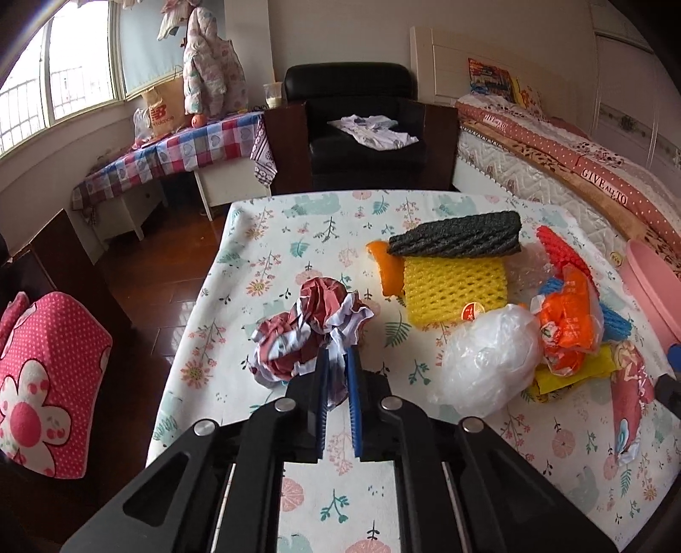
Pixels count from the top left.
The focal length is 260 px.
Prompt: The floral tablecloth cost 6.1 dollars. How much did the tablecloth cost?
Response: 6.1 dollars

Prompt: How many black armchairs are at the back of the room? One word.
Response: One

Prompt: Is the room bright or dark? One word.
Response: Bright

Prompt: Checking: how far is the crumpled red-and-white wrapper at (306, 334) from my camera right now? A rough figure will do.
Response: 5 inches

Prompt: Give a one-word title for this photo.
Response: Sorting

Prompt: Quick one: depth of the point at (427, 208)? A rough figure will do.
Response: 12 inches

Prompt: For this image, determine the depth of the point at (266, 178). A rough figure will do.
Response: 44 inches

Prompt: The point at (454, 289) and the point at (233, 285): which of them is farther from the lens?
Response: The point at (233, 285)

